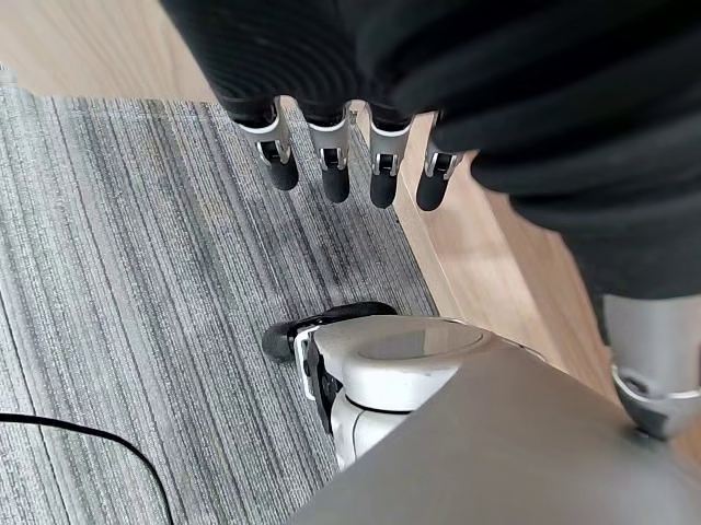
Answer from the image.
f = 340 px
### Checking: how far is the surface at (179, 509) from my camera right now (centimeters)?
41.2 centimetres

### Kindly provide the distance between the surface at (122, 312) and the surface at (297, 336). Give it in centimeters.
22.5 centimetres

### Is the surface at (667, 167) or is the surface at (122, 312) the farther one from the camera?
The surface at (122, 312)

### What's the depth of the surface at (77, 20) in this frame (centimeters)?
31.8 centimetres

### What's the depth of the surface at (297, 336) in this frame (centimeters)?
43.1 centimetres

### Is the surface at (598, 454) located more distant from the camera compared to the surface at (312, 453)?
No

